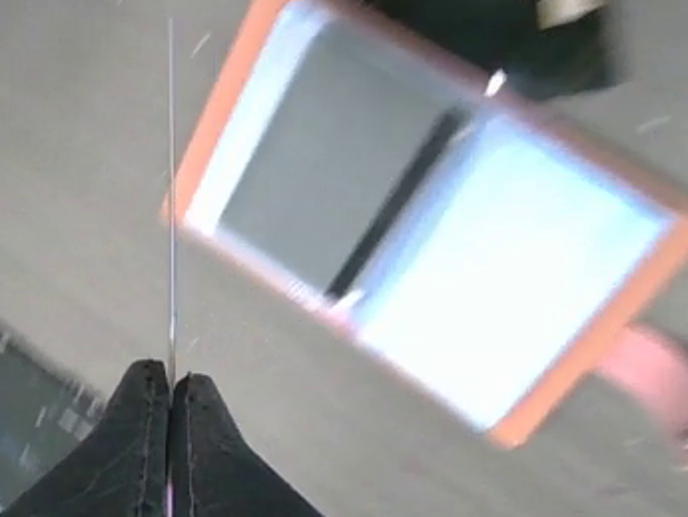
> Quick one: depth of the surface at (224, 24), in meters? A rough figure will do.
0.30 m
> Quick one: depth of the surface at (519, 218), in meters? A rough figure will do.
0.29 m
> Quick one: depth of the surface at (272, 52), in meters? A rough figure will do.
0.30 m
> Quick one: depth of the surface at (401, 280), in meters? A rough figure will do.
0.31 m
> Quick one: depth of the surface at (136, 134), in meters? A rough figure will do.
0.33 m
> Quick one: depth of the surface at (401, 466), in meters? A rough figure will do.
0.35 m
